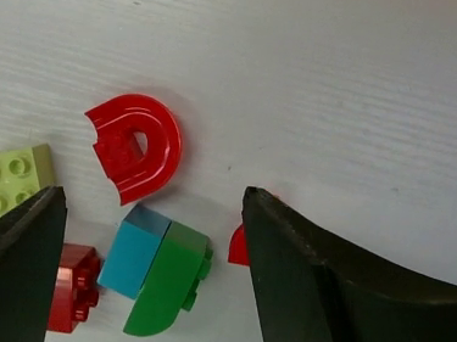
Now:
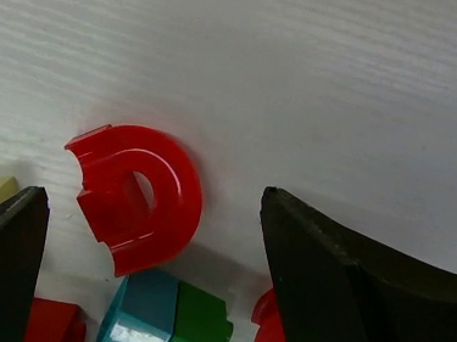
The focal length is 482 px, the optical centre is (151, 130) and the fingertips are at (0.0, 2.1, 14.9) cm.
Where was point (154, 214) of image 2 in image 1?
[147, 159]
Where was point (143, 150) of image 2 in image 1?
[140, 112]
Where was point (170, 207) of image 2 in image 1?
[158, 150]
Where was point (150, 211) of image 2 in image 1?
[145, 156]
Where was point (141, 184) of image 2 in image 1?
[138, 137]
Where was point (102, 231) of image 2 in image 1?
[111, 172]
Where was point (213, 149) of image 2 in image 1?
[191, 111]
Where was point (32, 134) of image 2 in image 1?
[60, 107]
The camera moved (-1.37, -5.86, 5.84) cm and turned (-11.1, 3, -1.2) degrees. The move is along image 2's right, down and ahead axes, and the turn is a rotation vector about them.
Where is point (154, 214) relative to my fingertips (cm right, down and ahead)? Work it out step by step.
In image 1: (147, 159)
Lens distortion: small
Corrected for the turn = (147, 159) rotated by (11.1, -3, 1.2) degrees = (122, 65)
Shift in y = 65 - 214 = -149 px
Pixels from centre = 65 - 130 = -65 px
Depth = (focal length * move down - pixels from centre * move ahead) / shift = (482 * (-5.86) - (-65) * 5.84) / (-149) = (-2824.52 - (-379.6)) / (-149) = -2444.92 / (-149) = 16.4 cm
Right of the camera = (x - centre x) * depth / focal length = (154 - 151) * 16.4 / 482 = 0.1 cm
Down from the camera = (y - centre y) * depth / focal length = (214 - 130) * 16.4 / 482 = 2.9 cm
Offset = (right, down, depth) - fingertips = (0.1, 2.9, 16.4) - (0.0, 2.1, 14.9) = (0.1, 0.8, 1.5) cm
Between the fingers? maybe
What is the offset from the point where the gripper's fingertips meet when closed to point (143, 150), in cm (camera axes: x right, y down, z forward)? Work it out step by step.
In image 1: (140, 112)
Lens distortion: small
Corrected for the turn = (140, 112) rotated by (11.1, -3, 1.2) degrees = (115, 16)
Shift in y = 16 - 150 = -134 px
Pixels from centre = 16 - 130 = -114 px
Depth = (focal length * move down - pixels from centre * move ahead) / shift = (482 * (-5.86) - (-114) * 5.84) / (-134) = (-2824.52 - (-665.76)) / (-134) = -2158.76 / (-134) = 16.1 cm
Right of the camera = (x - centre x) * depth / focal length = (143 - 151) * 16.1 / 482 = -0.3 cm
Down from the camera = (y - centre y) * depth / focal length = (150 - 130) * 16.1 / 482 = 0.7 cm
Offset = (right, down, depth) - fingertips = (-0.3, 0.7, 16.1) - (0.0, 2.1, 14.9) = (-0.3, -1.4, 1.2) cm
Between the fingers? no
